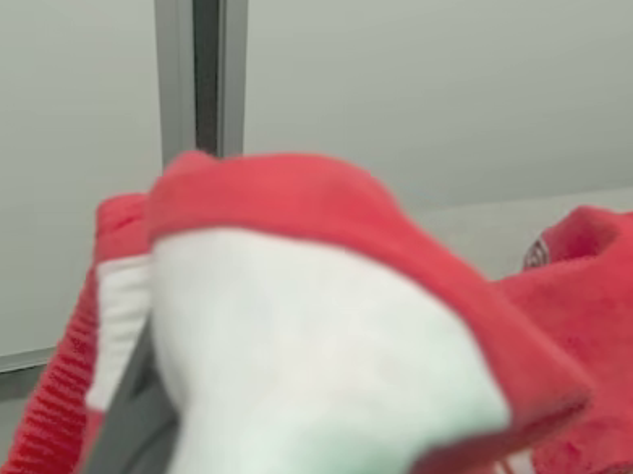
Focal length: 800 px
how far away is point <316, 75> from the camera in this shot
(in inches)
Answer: Roughly 27.4 in.
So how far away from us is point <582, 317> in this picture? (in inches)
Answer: Around 9.8 in.
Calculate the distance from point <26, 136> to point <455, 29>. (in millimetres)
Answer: Straight line: 385 mm.
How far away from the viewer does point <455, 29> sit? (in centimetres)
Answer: 71.8 cm, roughly.
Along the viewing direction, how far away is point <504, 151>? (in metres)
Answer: Close to 0.821 m.
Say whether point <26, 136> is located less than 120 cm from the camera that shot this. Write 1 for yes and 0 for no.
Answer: 1
